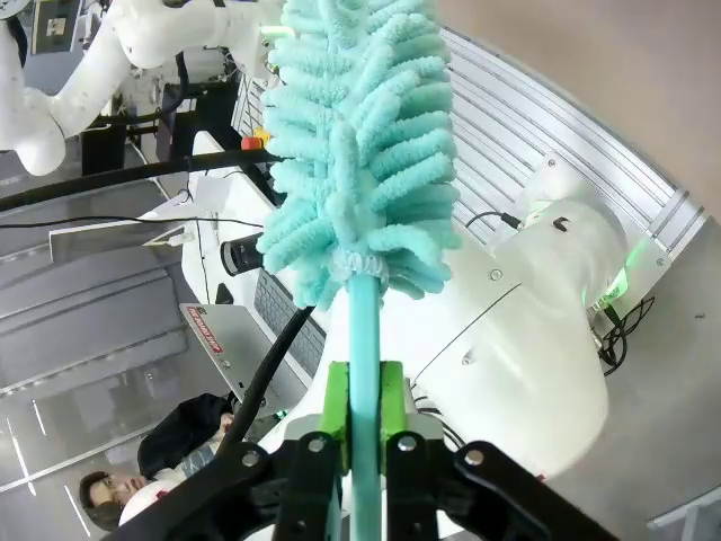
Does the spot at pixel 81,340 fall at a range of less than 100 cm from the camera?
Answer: no
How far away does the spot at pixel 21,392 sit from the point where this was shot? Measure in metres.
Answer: Somewhere near 2.171 m.
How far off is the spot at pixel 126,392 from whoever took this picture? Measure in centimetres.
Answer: The depth is 265.7 cm.
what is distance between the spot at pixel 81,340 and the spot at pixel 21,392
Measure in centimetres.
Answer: Estimated: 66.7 cm.
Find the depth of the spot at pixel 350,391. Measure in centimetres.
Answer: The spot at pixel 350,391 sits about 12.3 cm away.
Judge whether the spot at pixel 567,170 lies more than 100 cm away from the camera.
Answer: no
